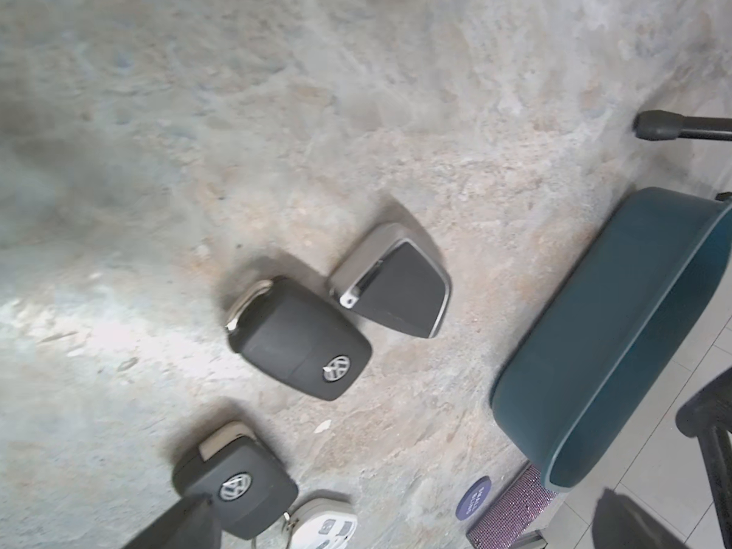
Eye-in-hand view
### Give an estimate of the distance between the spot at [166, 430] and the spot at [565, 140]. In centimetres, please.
23.7 cm

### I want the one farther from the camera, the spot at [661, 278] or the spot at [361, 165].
the spot at [661, 278]

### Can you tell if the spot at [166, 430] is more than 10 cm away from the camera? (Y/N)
Y

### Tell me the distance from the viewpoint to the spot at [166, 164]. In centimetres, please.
12.2 cm

